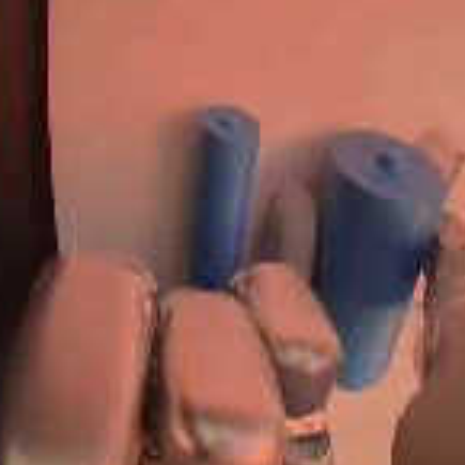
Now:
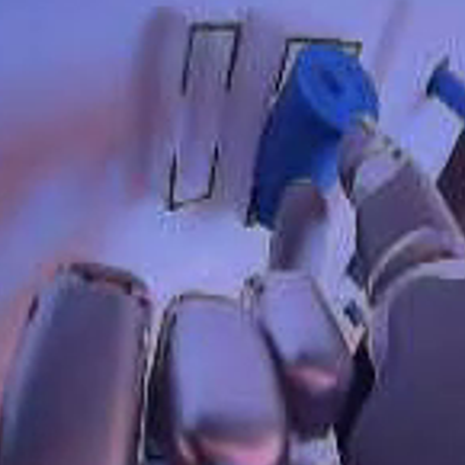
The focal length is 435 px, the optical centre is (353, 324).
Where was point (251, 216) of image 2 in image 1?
hidden
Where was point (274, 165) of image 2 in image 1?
out of view
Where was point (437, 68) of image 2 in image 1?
out of view
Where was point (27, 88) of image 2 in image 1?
[307, 166]
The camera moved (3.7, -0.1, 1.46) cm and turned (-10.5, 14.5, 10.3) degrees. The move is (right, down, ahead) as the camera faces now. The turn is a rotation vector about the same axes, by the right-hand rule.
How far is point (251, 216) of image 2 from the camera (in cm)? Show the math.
Match in image 1: hidden, so can't triangulate
Depth by eye: about 17.2 cm
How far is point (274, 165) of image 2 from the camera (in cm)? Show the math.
Match in image 1: out of view, so can't triangulate
Depth by eye: about 15.3 cm
